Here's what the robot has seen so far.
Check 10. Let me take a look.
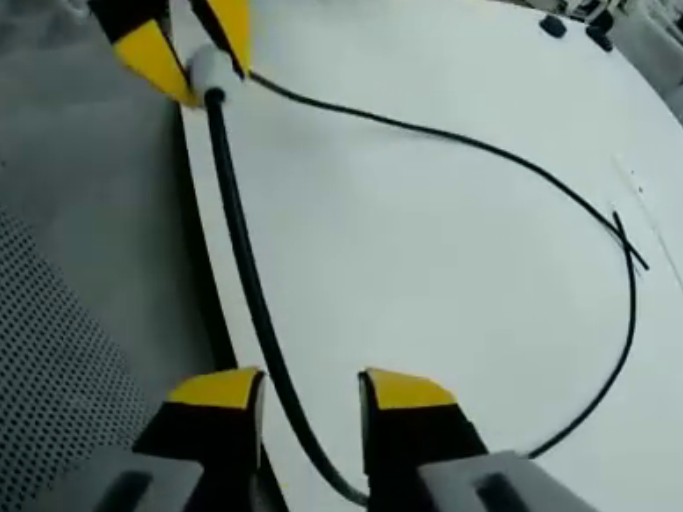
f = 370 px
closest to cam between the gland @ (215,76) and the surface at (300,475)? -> The gland @ (215,76)
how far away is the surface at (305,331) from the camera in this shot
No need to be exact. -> Approximately 255 mm
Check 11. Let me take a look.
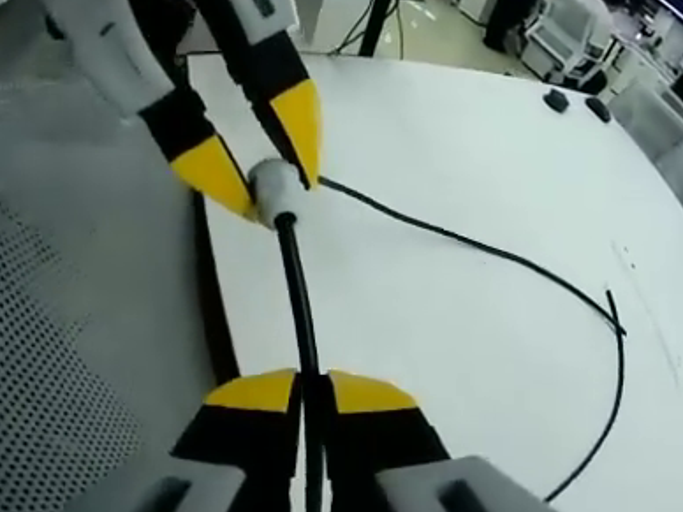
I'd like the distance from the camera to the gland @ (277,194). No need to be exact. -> Approximately 135 mm
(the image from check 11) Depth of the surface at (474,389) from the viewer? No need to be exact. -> Approximately 298 mm
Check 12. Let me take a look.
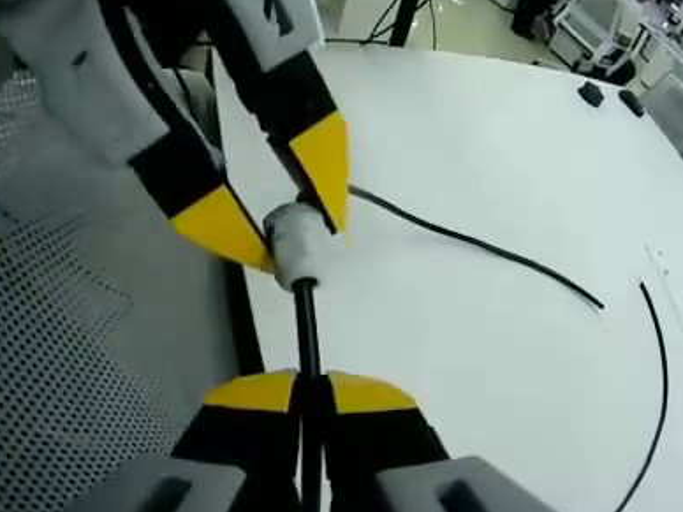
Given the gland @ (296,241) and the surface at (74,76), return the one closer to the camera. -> The surface at (74,76)
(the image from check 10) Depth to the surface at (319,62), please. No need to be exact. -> Approximately 386 mm
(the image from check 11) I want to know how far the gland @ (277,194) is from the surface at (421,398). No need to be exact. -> Approximately 222 mm
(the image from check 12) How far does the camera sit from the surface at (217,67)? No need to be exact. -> Approximately 408 mm
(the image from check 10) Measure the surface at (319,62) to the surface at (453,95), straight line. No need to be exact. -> Approximately 167 mm
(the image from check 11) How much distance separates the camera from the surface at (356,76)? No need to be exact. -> Approximately 520 mm
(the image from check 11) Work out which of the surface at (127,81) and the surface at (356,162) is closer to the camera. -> The surface at (127,81)
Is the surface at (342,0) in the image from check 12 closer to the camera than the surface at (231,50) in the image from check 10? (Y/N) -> N
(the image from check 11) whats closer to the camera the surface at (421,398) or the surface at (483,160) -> The surface at (421,398)
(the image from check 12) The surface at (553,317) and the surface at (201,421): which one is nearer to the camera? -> The surface at (201,421)
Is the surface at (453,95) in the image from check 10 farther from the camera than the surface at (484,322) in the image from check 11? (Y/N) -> Y
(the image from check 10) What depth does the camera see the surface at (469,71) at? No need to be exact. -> Approximately 446 mm
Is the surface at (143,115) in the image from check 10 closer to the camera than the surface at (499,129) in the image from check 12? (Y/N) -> Y
